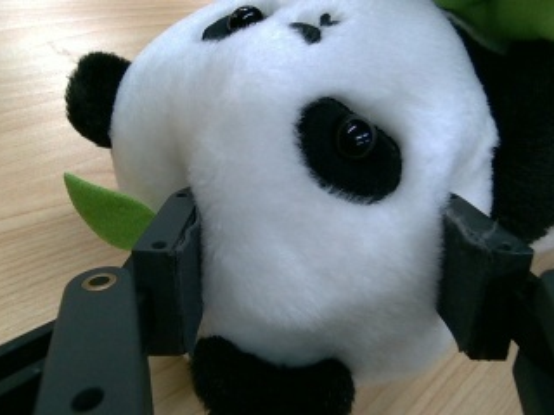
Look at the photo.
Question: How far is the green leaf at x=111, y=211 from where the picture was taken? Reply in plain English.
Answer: Measured from the camera, the green leaf at x=111, y=211 is 0.108 metres away.

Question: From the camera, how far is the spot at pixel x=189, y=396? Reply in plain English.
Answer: The z-distance from the camera to the spot at pixel x=189, y=396 is 0.129 metres.

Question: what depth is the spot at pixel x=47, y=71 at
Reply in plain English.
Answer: Seen from the camera, the spot at pixel x=47, y=71 lies at a depth of 0.209 metres.

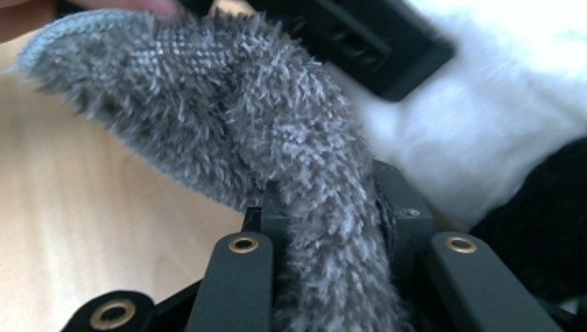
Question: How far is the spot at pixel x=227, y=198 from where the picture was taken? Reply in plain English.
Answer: Measured from the camera, the spot at pixel x=227, y=198 is 0.112 metres away.

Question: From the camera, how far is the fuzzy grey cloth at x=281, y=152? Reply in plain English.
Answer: The z-distance from the camera to the fuzzy grey cloth at x=281, y=152 is 0.087 metres.

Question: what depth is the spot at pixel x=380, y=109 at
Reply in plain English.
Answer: Seen from the camera, the spot at pixel x=380, y=109 lies at a depth of 0.107 metres.

